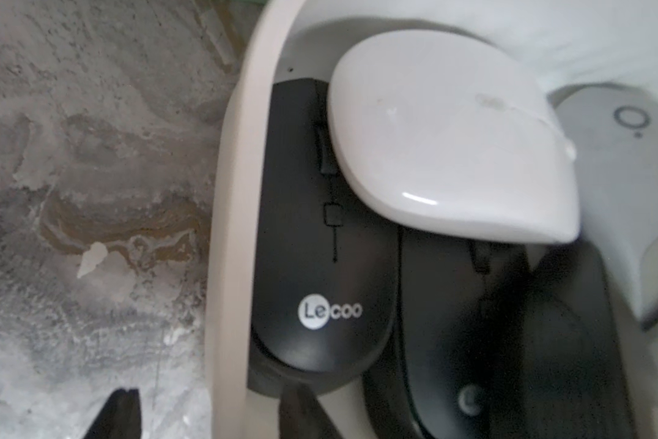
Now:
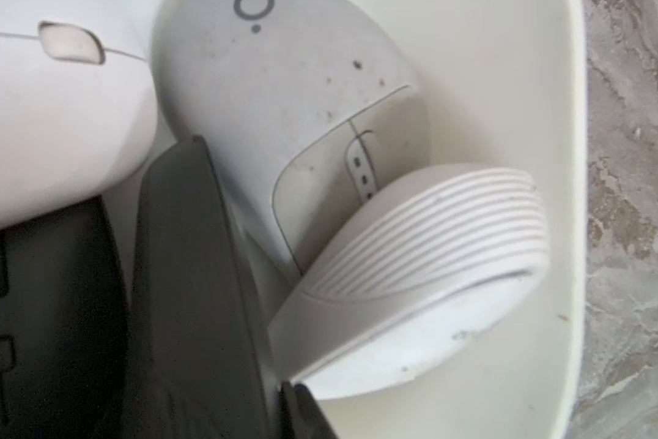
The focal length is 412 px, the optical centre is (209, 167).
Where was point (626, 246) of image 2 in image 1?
out of view
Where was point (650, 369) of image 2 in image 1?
out of view
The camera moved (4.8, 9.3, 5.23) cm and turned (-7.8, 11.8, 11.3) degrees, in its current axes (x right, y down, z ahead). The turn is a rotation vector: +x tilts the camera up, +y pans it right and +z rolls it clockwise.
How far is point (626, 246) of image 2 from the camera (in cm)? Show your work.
Same point in image 1: out of view, so can't triangulate
Depth ≈ 26.3 cm
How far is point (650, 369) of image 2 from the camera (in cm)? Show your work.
Same point in image 1: out of view, so can't triangulate
Depth ≈ 29.2 cm
